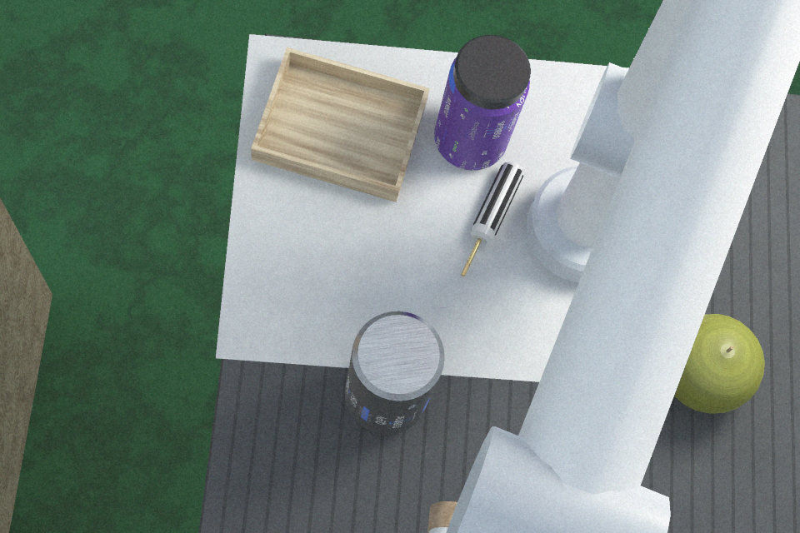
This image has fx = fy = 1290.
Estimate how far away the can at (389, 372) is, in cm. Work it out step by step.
Physical size ≈ 6.3 cm
Edges: (350, 359), (434, 387)
Size in pixels = √((434 - 350)² + (387 - 359)²) = 89 px
Depth = focal length × physical size / size in pixels = 1290 × 6.3 / 89 = 91.3 cm
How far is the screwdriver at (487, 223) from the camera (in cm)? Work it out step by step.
Physical size ≈ 10.8 cm
Edges: (462, 276), (516, 163)
Size in pixels = √((516 - 462)² + (276 - 163)²) = 125 px
Depth = focal length × physical size / size in pixels = 1290 × 10.8 / 125 = 111.5 cm
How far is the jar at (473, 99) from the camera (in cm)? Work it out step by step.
Physical size ≈ 6.1 cm
Edges: (444, 90), (519, 114)
Size in pixels = √((519 - 444)² + (114 - 90)²) = 79 px
Depth = focal length × physical size / size in pixels = 1290 × 6.1 / 79 = 99.6 cm
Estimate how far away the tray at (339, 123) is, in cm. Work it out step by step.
Physical size ≈ 12.7 cm
Edges: (267, 103), (412, 145)
Size in pixels = √((412 - 267)² + (145 - 103)²) = 151 px
Depth = focal length × physical size / size in pixels = 1290 × 12.7 / 151 = 108.5 cm
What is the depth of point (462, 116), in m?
1.007
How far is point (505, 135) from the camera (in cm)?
104.0
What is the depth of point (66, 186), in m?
1.990
